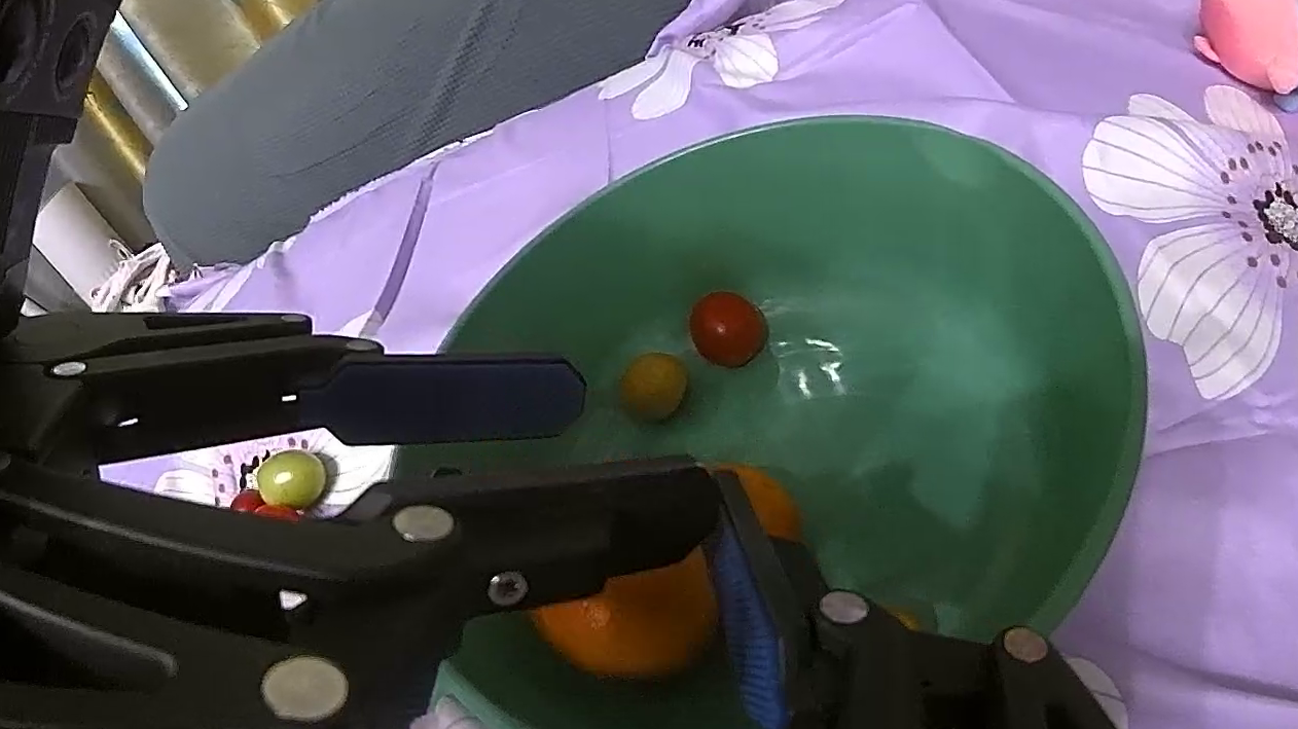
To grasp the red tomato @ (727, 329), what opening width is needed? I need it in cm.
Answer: 3.1 centimeters
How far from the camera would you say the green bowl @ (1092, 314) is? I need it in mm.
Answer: 114 millimeters
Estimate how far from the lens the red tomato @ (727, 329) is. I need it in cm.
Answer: 23.3 centimeters
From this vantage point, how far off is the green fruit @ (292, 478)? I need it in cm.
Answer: 29.3 centimeters
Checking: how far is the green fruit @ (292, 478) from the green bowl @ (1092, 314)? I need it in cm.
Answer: 33.5 centimeters
